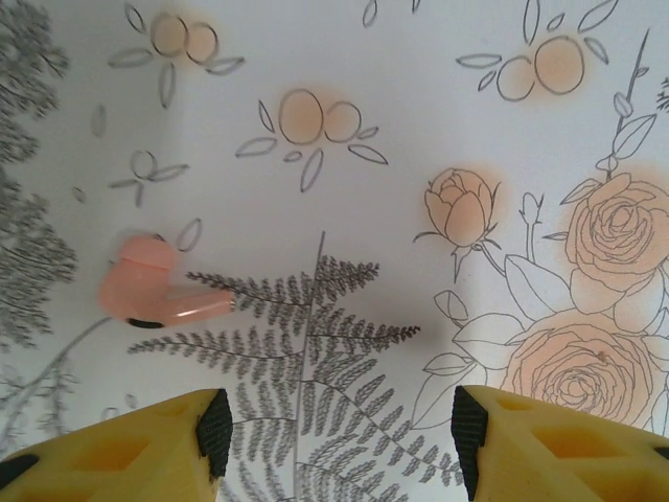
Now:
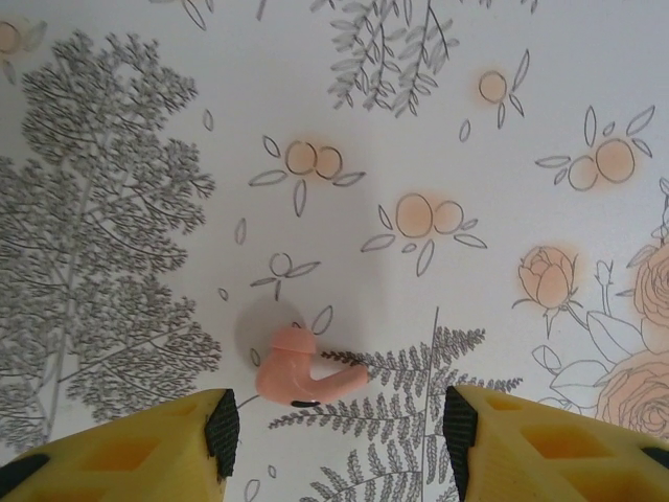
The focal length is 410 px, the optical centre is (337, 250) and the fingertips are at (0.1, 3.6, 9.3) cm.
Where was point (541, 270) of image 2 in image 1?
[453, 198]
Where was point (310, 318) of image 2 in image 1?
[176, 231]
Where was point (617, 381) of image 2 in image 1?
[534, 341]
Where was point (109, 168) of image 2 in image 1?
out of view
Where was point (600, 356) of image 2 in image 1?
[517, 310]
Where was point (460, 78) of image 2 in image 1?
out of view
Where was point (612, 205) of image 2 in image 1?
[549, 123]
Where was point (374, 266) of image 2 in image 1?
[251, 176]
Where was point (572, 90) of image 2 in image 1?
out of view
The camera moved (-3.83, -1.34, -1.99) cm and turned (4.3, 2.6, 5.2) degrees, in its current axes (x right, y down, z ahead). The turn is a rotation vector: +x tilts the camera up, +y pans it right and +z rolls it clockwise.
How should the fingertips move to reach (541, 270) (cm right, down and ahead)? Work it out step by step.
Match in image 1: (453, 198)
Lens distortion: small
Without the rotation = (453, 198) rotated by (-4.3, -2.6, -5.2) degrees = (429, 220)
Disparity in x = 429 - 541 = -112 px
Pixels from centre = 429 - 337 = 92 px
Depth = (focal length * move right - pixels from centre * move ahead) / disparity = (410 * (-3.83) - 92 * (-1.99)) / (-112) = (-1570.3 - (-183.08)) / (-112) = -1387.22 / (-112) = 12.4 cm
Right of the camera = (x - centre x) * depth / focal length = (541 - 337) * 12.4 / 410 = 6.2 cm
Down from the camera = (y - centre y) * depth / focal length = (270 - 250) * 12.4 / 410 = 0.6 cm
Offset = (right, down, depth) - fingertips = (6.2, 0.6, 12.4) - (0.1, 3.6, 9.3) = (6.1, -3.0, 3.1) cm
Between the fingers? no
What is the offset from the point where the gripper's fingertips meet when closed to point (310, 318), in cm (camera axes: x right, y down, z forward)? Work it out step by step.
Match in image 1: (176, 231)
Lens distortion: small
Without the rotation = (176, 231) rotated by (-4.3, -2.6, -5.2) degrees = (154, 278)
Disparity in x = 154 - 310 = -156 px
Pixels from centre = 154 - 337 = -183 px
Depth = (focal length * move right - pixels from centre * move ahead) / disparity = (410 * (-3.83) - (-183) * (-1.99)) / (-156) = (-1570.3 - 364.17) / (-156) = -1934.47 / (-156) = 12.4 cm
Right of the camera = (x - centre x) * depth / focal length = (310 - 337) * 12.4 / 410 = -0.8 cm
Down from the camera = (y - centre y) * depth / focal length = (318 - 250) * 12.4 / 410 = 2.1 cm
Offset = (right, down, depth) - fingertips = (-0.8, 2.1, 12.4) - (0.1, 3.6, 9.3) = (-0.9, -1.5, 3.1) cm
Between the fingers? no
